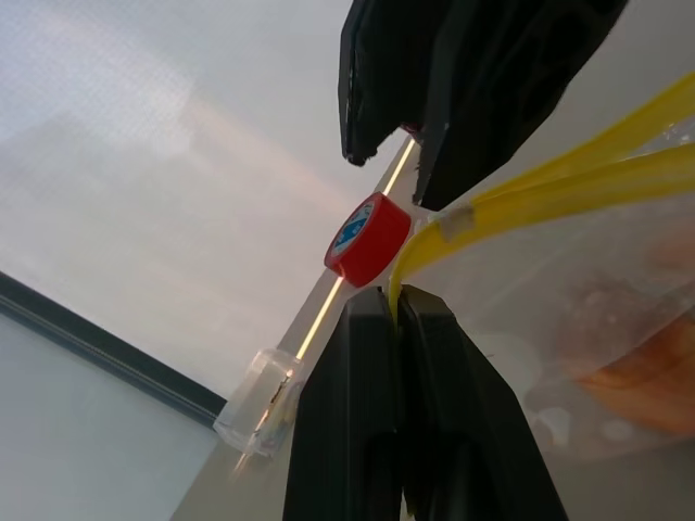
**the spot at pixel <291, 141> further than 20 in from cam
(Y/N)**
Y

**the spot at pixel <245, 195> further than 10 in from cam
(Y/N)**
Y

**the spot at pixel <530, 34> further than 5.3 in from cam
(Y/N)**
N

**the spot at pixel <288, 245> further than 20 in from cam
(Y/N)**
Y

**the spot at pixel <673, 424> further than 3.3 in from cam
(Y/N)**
Y

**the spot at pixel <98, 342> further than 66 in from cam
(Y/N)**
N

